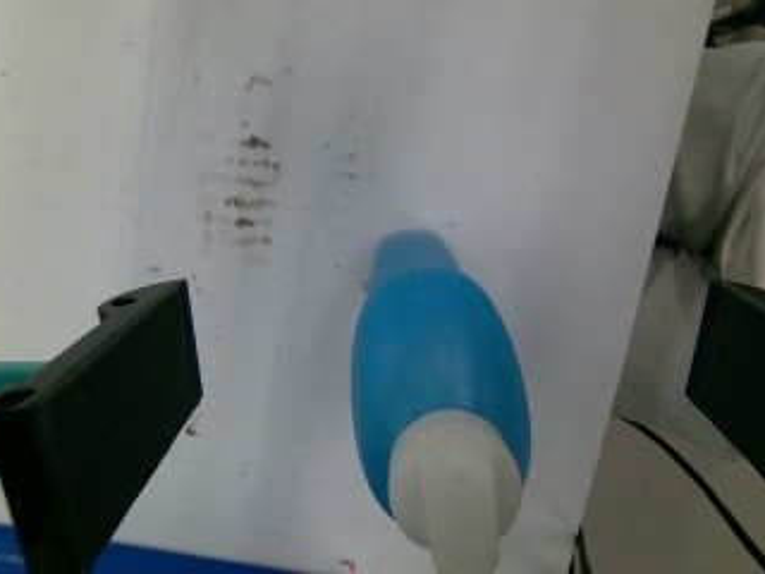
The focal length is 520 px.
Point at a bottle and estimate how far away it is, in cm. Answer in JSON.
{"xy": [436, 379], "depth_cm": 14.0}
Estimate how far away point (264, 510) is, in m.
0.333
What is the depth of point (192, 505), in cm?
33.2
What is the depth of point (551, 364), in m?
0.320
